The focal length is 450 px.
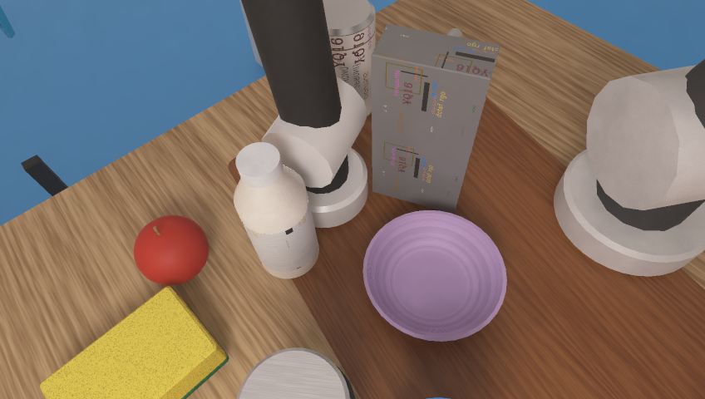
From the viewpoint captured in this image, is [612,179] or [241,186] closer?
[241,186]

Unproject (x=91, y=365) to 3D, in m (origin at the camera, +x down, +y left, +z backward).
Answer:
(0.122, 0.191, -0.332)

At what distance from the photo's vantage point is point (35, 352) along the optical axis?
377 millimetres

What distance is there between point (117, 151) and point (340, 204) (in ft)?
5.29

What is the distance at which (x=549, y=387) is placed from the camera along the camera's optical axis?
34.4cm

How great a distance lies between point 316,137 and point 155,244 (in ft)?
0.52

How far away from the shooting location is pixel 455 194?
0.41 metres

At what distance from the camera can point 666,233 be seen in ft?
1.22

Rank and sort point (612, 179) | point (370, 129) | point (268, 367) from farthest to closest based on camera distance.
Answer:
1. point (370, 129)
2. point (612, 179)
3. point (268, 367)

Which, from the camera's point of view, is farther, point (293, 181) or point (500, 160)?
point (500, 160)

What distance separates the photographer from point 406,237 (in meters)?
0.41

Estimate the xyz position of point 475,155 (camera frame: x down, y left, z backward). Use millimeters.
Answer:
(-45, -128, -471)

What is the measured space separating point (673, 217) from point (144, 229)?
16.82 inches

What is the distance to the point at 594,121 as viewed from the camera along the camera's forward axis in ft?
1.18

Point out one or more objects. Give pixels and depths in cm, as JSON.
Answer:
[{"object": "bottle", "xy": [275, 212], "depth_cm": 32.1}, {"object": "box", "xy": [426, 112], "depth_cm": 33.8}, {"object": "sponge", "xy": [143, 357], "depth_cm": 33.4}, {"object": "bowl", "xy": [435, 275], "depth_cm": 39.5}]

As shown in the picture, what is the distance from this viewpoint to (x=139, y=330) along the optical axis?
0.34 meters

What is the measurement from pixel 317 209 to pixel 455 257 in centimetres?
13.0

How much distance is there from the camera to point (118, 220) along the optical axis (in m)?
0.45
